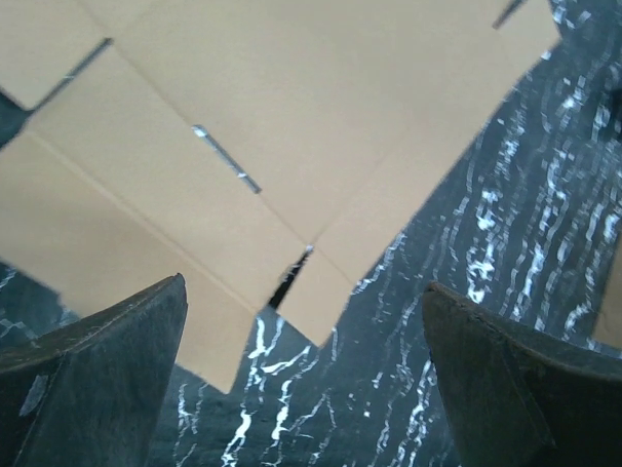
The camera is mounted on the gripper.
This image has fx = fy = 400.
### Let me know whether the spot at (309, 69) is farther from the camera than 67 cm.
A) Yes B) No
B

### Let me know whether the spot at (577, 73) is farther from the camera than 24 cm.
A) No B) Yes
B

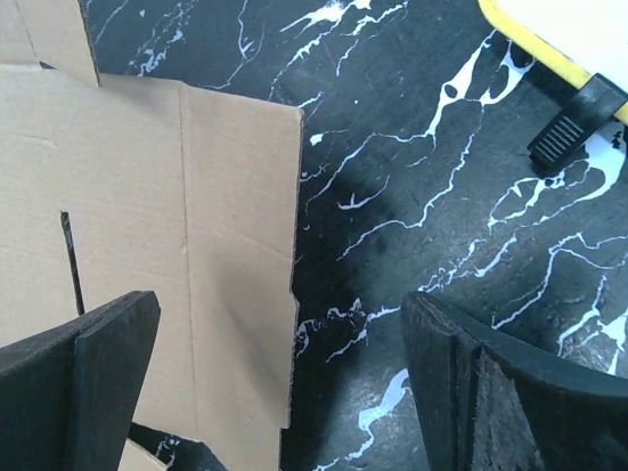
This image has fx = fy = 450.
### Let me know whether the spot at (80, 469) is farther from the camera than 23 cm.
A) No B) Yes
A

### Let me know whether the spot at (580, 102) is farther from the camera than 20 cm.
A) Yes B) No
B

